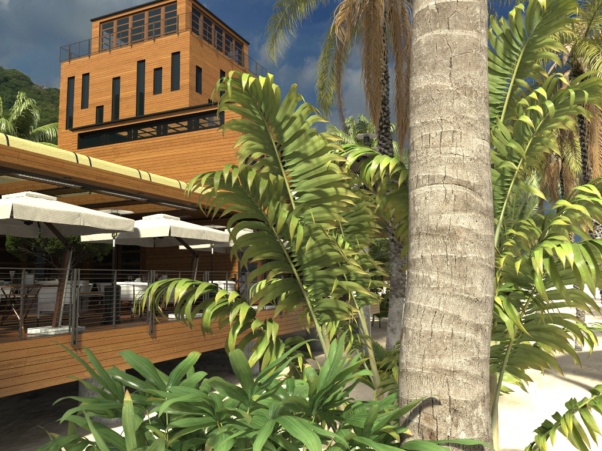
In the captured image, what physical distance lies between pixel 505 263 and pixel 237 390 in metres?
3.79

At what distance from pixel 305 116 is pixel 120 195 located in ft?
35.1

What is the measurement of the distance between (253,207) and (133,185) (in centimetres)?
958

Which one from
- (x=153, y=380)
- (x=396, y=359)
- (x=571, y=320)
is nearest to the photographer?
(x=153, y=380)

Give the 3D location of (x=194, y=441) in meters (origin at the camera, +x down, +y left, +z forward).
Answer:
(1.07, 0.50, 2.47)

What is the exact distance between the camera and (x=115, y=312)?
8809mm

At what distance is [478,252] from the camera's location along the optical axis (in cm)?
233

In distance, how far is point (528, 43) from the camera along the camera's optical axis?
425cm

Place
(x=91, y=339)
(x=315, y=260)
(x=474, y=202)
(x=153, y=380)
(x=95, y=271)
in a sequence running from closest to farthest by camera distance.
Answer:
(x=474, y=202) → (x=153, y=380) → (x=315, y=260) → (x=91, y=339) → (x=95, y=271)

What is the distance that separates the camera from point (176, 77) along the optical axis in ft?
98.4

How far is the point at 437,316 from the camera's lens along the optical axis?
2.31 meters

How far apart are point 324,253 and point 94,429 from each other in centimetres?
202

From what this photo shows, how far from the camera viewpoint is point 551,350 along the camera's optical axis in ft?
18.2

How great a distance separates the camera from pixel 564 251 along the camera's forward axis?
288cm

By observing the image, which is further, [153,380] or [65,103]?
[65,103]

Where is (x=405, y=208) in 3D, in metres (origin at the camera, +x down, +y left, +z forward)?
(-0.06, -0.89, 4.46)

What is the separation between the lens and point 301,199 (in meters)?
3.81

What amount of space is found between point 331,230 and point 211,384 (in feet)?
12.5

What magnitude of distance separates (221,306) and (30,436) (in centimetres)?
724

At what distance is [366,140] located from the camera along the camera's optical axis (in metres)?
17.0

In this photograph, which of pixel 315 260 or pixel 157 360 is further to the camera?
pixel 157 360

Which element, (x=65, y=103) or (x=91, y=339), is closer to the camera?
(x=91, y=339)

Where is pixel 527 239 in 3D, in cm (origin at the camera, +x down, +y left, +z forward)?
(33, -303, 699)
